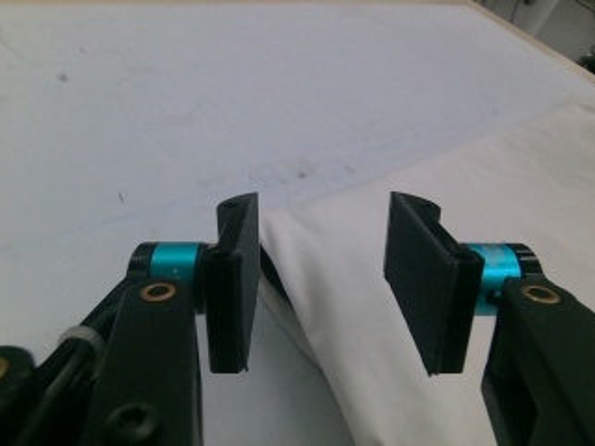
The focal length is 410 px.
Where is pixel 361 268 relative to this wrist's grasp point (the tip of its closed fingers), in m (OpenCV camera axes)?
(0.023, 0.014, 0.079)

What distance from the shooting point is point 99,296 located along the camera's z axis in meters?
0.15

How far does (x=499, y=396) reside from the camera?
7.4cm

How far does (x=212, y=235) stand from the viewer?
184 millimetres

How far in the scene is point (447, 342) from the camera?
8.5cm

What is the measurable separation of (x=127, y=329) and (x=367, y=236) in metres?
0.16

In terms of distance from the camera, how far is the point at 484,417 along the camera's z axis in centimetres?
15.9

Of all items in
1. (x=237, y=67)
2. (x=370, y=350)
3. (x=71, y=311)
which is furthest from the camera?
(x=237, y=67)

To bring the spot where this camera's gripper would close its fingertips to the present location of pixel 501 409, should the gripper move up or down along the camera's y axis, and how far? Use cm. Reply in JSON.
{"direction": "down", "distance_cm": 2.6}

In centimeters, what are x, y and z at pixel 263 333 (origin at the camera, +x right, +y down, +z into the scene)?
(-1.4, 4.4, 15.9)

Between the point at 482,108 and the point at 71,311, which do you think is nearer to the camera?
the point at 71,311

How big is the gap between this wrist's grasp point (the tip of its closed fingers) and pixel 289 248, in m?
0.08

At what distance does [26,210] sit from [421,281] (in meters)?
0.16

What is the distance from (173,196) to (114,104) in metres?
0.08

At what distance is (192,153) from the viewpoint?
0.709 feet

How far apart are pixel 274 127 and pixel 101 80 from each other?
10.7cm

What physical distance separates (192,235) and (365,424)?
105 millimetres

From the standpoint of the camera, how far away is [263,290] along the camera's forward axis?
172 millimetres

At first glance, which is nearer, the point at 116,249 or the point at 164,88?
the point at 116,249

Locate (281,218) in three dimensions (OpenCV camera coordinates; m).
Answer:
(-0.008, -0.002, 0.201)

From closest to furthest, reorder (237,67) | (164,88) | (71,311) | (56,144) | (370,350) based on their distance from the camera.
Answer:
1. (71,311)
2. (370,350)
3. (56,144)
4. (164,88)
5. (237,67)

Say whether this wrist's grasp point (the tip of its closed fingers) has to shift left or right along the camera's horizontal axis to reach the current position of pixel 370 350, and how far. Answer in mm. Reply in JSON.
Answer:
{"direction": "right", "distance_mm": 23}

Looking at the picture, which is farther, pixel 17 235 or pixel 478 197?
pixel 478 197

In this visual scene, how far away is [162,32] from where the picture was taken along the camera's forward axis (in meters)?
0.29

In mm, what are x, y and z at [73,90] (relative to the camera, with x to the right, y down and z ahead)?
(-127, -76, 225)

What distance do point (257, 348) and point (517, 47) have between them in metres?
0.50

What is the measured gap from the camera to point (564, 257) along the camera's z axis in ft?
0.78
